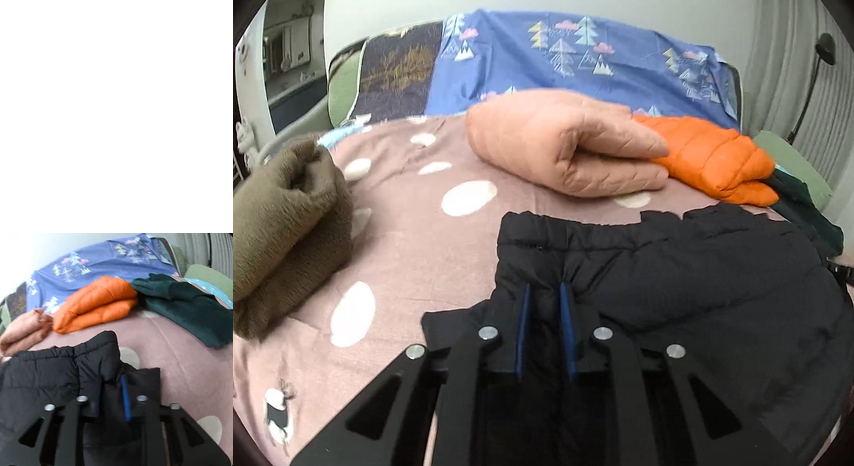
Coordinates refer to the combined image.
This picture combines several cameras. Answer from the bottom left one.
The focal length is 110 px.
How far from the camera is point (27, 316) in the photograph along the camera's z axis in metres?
0.291

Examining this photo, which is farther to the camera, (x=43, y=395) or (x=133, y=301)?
(x=133, y=301)

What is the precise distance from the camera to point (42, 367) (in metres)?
0.171

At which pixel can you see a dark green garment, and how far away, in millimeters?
(195,308), 178 millimeters

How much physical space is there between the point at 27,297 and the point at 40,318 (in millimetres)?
874

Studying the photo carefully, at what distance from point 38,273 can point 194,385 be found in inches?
50.14

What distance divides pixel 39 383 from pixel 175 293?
348mm

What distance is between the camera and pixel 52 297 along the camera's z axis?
770 millimetres

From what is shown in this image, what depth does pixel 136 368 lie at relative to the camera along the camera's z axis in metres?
0.164

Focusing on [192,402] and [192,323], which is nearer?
[192,402]

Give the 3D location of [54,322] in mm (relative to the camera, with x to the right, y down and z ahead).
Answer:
(-176, -76, 268)

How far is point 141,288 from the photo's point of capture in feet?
0.911

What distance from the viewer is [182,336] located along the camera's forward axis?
0.183 meters

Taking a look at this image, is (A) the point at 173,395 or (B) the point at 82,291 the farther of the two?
(B) the point at 82,291

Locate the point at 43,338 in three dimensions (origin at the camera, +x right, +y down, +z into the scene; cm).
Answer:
(-24.0, -3.7, 30.3)

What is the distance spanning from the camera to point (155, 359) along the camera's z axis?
0.543ft

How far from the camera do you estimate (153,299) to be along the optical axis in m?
0.273

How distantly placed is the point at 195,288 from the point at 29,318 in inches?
20.64
